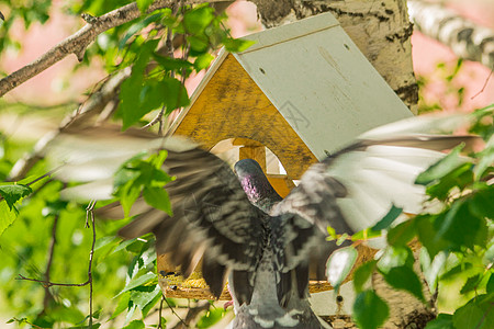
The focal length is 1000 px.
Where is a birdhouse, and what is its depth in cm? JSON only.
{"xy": [290, 99], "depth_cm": 158.1}
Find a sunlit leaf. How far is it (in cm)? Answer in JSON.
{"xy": [340, 265], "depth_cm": 110.5}
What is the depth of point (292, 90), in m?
1.594
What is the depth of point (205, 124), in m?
1.734
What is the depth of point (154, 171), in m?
1.155
